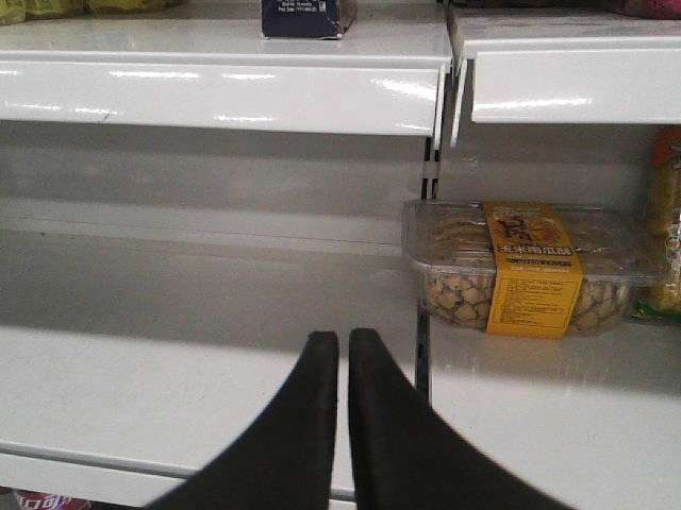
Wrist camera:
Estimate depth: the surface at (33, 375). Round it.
20 in
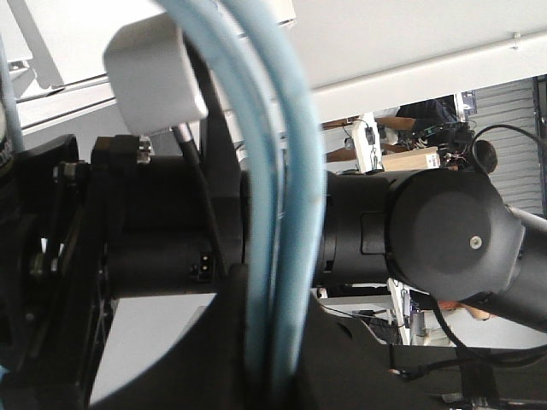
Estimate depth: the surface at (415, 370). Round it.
14 in
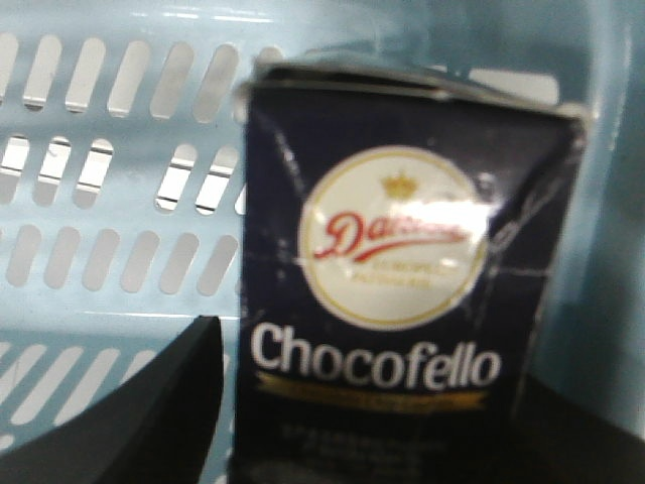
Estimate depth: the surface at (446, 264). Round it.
3 in
